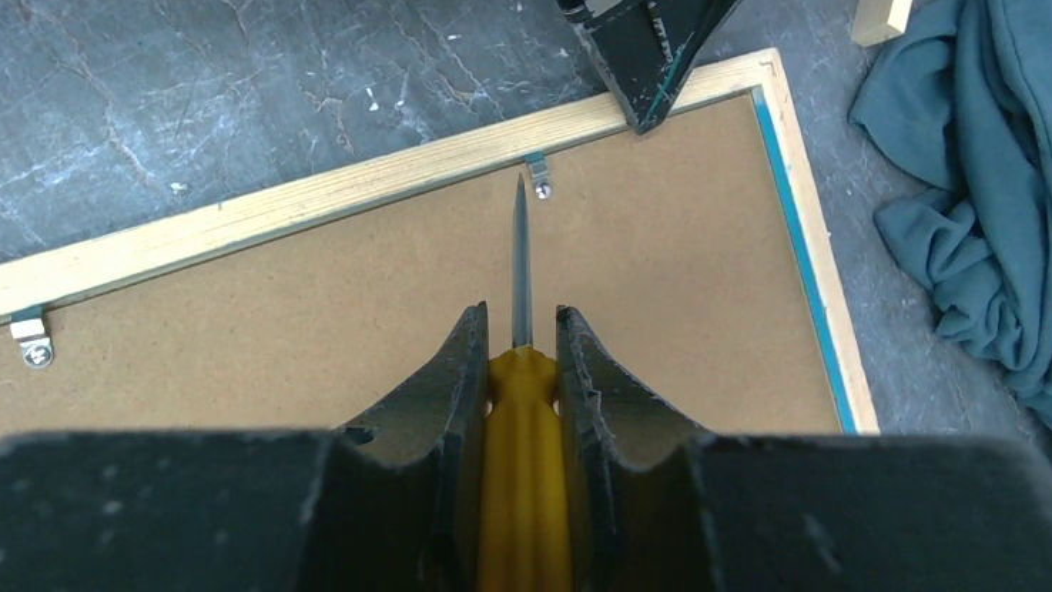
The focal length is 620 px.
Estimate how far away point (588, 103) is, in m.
0.255
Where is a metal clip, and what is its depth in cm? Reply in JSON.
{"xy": [30, 334], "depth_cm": 19.3}
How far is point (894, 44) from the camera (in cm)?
31.7
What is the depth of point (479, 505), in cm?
10.0
